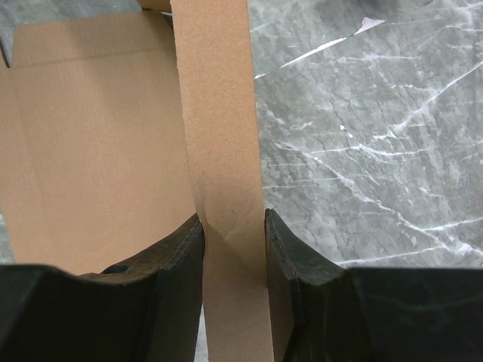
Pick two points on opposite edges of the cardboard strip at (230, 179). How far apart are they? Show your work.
True span ≈ 2.8 cm
Opposite edges: (192, 183), (260, 177)
Span in the image = √((260 − 192)² + (183 − 177)²) = 68 px
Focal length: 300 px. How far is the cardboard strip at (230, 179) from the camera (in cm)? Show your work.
Depth = focal length × true span / span in the image = 300 × 2.8 / 68 = 12.4 cm
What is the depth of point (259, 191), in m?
0.125
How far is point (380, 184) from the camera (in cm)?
27.2
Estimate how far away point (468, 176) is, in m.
0.282
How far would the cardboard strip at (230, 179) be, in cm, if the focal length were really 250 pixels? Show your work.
Depth = focal length × true span / span in the image = 250 × 2.8 / 68 = 10.3 cm
